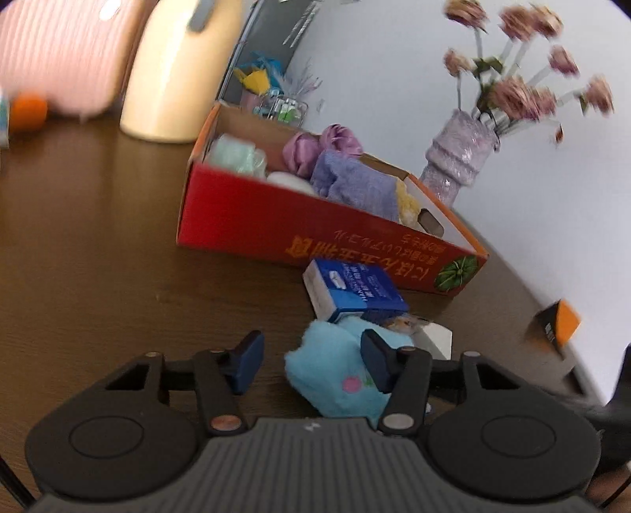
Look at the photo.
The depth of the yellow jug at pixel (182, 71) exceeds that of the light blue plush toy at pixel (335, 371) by 14.5 cm.
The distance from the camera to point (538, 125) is 56.0 cm.
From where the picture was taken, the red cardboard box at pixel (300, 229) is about 22.3 cm away.
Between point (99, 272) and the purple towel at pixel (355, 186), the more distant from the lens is the purple towel at pixel (355, 186).
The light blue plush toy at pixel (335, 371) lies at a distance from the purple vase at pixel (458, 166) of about 58.9 cm.
